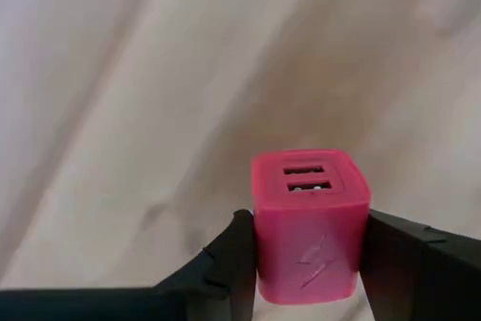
> How long is the pink charger?
Options: 0.048 meters | 0.027 meters | 0.015 meters | 0.008 meters
0.048 meters
> What depth would a depth sensor at the camera report for the pink charger?
Options: 0.092 meters | 0.043 meters
0.092 meters
> Any idea how wide the pink charger is?
Options: 0.030 meters | 0.017 meters | 0.006 meters | 0.010 meters
0.030 meters
